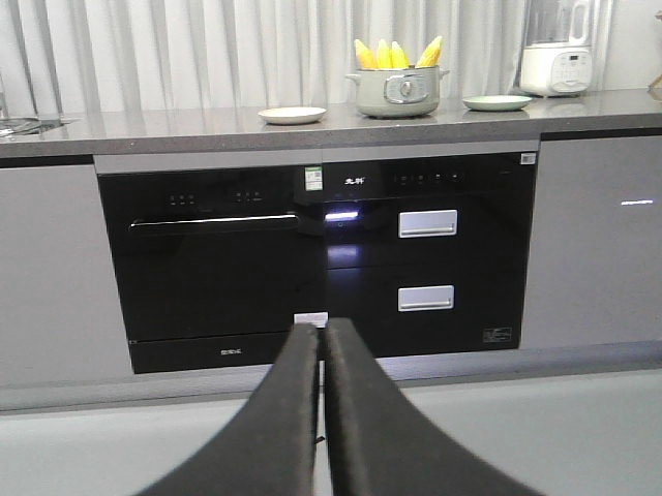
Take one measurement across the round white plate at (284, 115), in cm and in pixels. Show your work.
True span ~ 17.3 cm
Edges: (262, 117), (324, 113)
Span in the image = sqrt((324 - 262)**2 + (117 - 113)**2) = 62 px
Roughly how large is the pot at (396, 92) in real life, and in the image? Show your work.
True span ~ 22.8 cm
Edges: (357, 94), (438, 90)
Span in the image = sqrt((438 - 357)**2 + (94 - 90)**2) = 81 px
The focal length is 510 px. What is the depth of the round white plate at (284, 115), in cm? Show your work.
Depth = focal length * true span / span in the image = 510 * 17.3 / 62 = 142.3 cm
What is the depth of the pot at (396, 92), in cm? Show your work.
Depth = focal length * true span / span in the image = 510 * 22.8 / 81 = 143.6 cm
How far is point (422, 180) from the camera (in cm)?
140.2
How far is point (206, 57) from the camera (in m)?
1.85
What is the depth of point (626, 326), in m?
1.60
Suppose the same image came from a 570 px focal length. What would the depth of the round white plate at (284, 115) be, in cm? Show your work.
Depth = focal length * true span / span in the image = 570 * 17.3 / 62 = 159.0 cm
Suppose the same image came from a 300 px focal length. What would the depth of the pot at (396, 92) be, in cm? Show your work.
Depth = focal length * true span / span in the image = 300 * 22.8 / 81 = 84.4 cm
